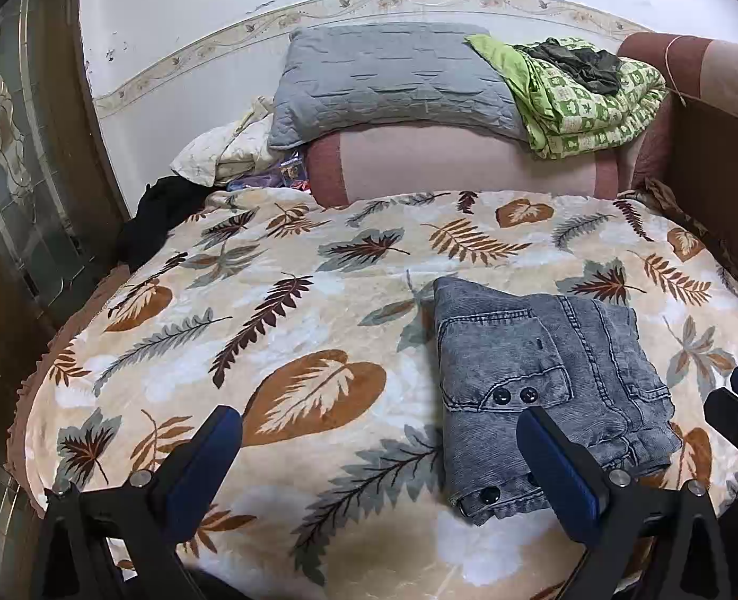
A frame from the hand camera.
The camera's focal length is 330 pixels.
Input: The spot at [381, 490] or the pink bolster located at [464, 163], which one's closer? Answer in JSON.
Output: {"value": "spot at [381, 490]"}
Input: What's the z-distance of the leaf-print blanket located at [299, 322] from the camera? Give it in centimetres. Answer in JSON.
Output: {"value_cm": 40.5}
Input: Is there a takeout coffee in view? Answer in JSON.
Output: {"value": false}
Input: At what distance from the camera does the dark cloth located at [161, 216] appear? Give it in centimetres. Answer in JSON.
Output: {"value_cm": 68.8}
